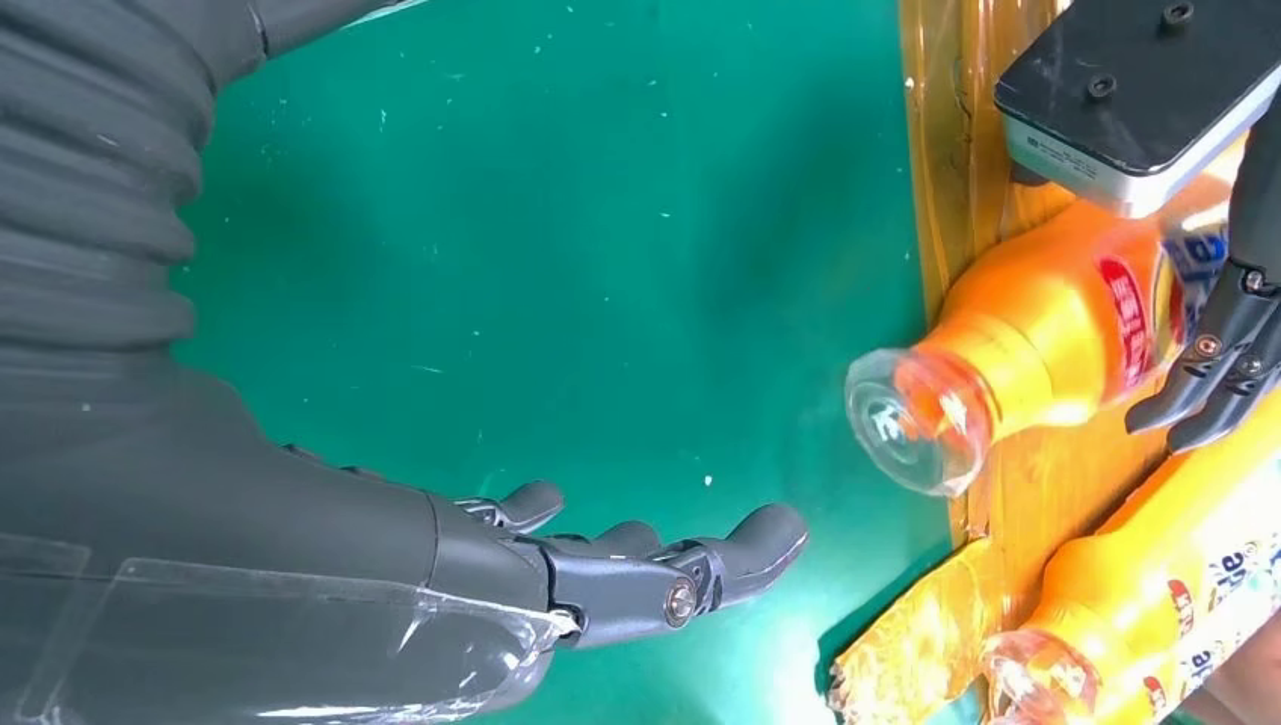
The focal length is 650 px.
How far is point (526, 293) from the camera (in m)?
0.201
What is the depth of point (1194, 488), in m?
0.389
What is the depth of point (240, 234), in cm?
16.1
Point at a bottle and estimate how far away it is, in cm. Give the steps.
Pixel: (1074, 305)
Opposite edges: (998, 244), (1103, 405)
Size in pixels = sqrt((1103 - 998)^2 + (405 - 244)^2) = 192 px
Physical size: about 7.8 cm
Distance from the camera = focal length * physical size / size in pixels = 650 * 7.8 / 192 = 26.4 cm
